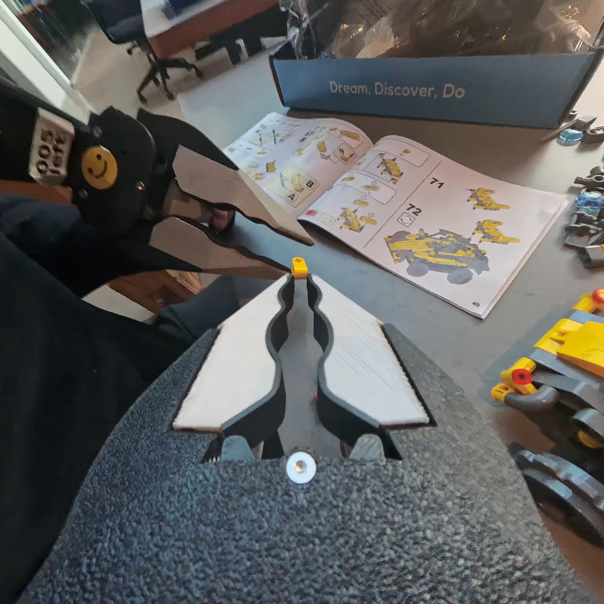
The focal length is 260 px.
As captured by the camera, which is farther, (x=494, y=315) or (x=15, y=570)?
(x=494, y=315)

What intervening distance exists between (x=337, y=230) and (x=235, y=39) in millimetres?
584

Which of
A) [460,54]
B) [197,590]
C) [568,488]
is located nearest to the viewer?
[197,590]

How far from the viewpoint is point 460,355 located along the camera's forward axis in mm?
165

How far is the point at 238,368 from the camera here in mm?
79

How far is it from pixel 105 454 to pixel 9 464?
5.34 inches

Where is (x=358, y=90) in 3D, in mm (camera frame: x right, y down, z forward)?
(65, -243, 295)

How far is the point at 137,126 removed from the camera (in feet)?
0.52

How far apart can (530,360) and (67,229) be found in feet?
1.22

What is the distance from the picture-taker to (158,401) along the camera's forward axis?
0.07 meters

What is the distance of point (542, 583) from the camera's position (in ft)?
0.13

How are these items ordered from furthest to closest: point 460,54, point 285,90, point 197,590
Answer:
point 285,90 > point 460,54 > point 197,590

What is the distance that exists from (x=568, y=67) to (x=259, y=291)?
0.30m

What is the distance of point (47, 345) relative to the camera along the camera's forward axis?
17.1 cm

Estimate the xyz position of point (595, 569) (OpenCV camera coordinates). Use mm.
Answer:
(128, 117, 111)

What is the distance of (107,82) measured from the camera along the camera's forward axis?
3.25 metres

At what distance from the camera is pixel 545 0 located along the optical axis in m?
0.20

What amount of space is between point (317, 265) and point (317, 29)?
0.28m

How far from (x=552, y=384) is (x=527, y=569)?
116mm

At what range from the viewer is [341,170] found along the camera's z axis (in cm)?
27.1

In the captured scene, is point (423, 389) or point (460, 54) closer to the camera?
point (423, 389)

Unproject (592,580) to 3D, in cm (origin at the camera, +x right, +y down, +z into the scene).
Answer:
(12.6, 12.0, 11.0)
